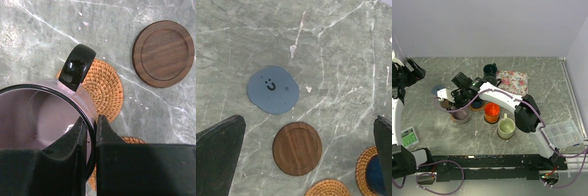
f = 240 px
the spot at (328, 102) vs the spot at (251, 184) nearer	The spot at (251, 184).
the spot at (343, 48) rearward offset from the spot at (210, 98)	10.4 centimeters.
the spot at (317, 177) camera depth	42.1 centimeters.
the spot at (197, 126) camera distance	36.9 centimeters.
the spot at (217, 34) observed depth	40.0 centimeters.
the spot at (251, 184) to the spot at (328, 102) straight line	19.6 centimeters.
